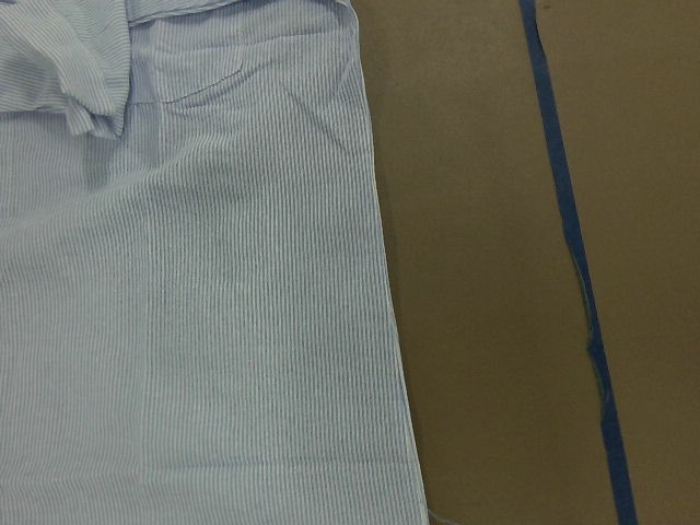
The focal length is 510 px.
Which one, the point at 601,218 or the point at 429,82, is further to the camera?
the point at 429,82

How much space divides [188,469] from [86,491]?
2.53 inches

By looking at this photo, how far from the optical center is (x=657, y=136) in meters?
0.303

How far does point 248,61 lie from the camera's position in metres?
0.343

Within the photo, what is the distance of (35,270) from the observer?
1.083ft

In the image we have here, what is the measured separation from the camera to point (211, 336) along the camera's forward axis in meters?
0.311

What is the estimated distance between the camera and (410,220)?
1.025 feet

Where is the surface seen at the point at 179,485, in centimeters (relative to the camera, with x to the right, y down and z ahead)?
(-10.0, 13.1, 29.6)

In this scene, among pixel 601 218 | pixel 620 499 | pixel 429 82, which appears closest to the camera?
pixel 620 499

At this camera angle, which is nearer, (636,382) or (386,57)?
(636,382)

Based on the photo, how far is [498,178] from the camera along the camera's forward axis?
0.310 meters

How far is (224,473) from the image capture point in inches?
11.65

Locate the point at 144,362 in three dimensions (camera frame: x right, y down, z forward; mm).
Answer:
(-128, 63, 313)

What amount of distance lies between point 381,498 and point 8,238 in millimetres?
290

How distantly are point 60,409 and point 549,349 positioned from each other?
0.981ft

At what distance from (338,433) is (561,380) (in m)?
0.131

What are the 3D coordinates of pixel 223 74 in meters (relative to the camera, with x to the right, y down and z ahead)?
(-0.087, -0.126, 0.344)

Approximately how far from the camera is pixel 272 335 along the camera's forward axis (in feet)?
1.013

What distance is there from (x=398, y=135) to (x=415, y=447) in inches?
7.47

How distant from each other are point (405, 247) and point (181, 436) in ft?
0.578

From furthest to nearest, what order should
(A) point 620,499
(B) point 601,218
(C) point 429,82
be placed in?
(C) point 429,82
(B) point 601,218
(A) point 620,499

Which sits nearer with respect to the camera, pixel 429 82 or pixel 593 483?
pixel 593 483

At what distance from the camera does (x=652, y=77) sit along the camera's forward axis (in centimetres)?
30.9
